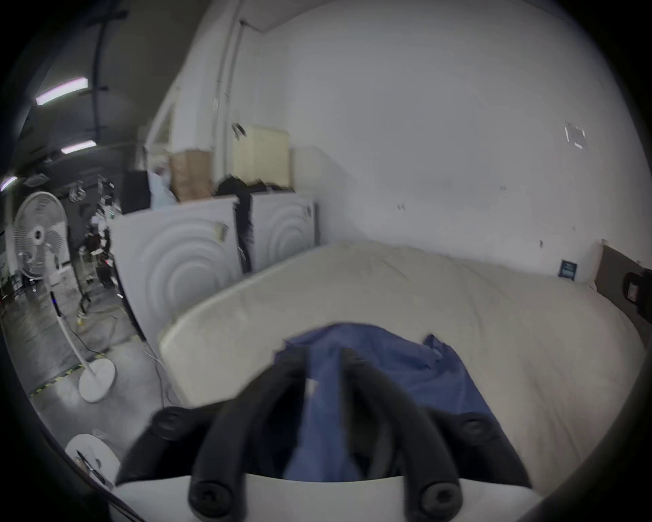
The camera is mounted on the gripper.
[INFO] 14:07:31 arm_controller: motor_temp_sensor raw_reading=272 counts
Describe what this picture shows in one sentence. A gripper with black fingers reaches toward a blue cloth on a cream-covered bed beside a white wall, with white appliance-like panels and a standing fan to the left.
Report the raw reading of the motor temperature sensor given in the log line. 272 counts
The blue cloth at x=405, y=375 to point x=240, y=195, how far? Approx. 39.5 inches
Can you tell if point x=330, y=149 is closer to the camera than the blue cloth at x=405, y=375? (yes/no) No
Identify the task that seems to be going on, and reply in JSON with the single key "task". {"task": "picking up or handling a blue cloth on a bed"}
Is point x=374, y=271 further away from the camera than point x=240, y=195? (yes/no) No
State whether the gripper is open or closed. The gripper is open, with a gap between its fingers.
